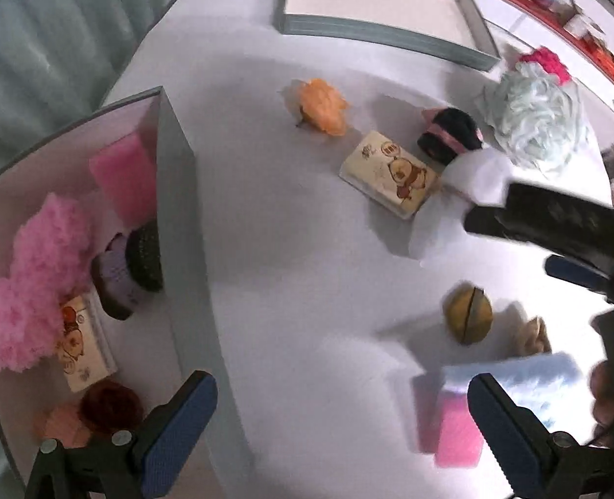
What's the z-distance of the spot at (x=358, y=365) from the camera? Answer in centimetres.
23

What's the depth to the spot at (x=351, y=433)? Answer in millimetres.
215

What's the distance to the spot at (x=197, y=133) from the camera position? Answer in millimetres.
264

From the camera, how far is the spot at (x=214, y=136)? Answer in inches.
10

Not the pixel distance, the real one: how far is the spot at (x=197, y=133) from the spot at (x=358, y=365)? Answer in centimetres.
26

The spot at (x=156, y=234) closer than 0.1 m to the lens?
no

